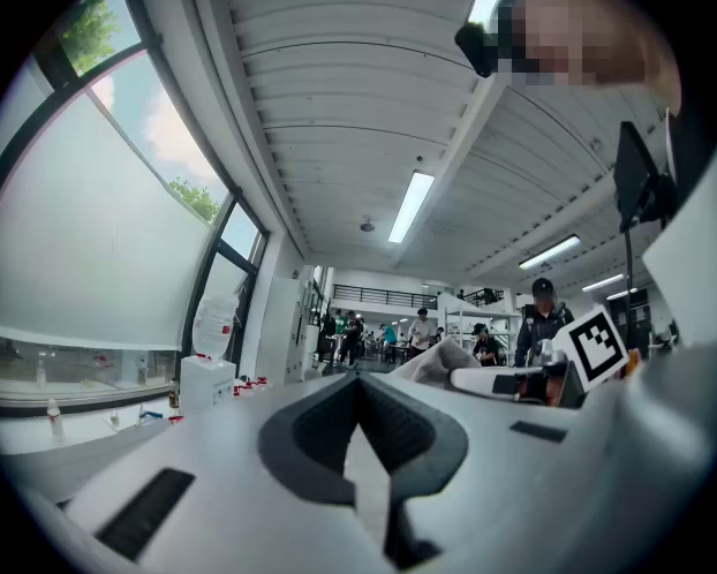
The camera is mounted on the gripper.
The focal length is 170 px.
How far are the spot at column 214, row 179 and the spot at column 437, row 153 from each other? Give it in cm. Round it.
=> 223 centimetres
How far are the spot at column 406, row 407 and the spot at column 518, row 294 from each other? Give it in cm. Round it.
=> 550 centimetres
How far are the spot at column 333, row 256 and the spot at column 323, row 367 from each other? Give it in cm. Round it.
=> 238 centimetres
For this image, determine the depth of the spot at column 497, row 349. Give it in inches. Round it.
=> 94 inches
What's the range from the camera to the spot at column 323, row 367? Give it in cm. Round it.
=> 341 centimetres
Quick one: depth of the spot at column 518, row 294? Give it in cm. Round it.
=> 364 centimetres
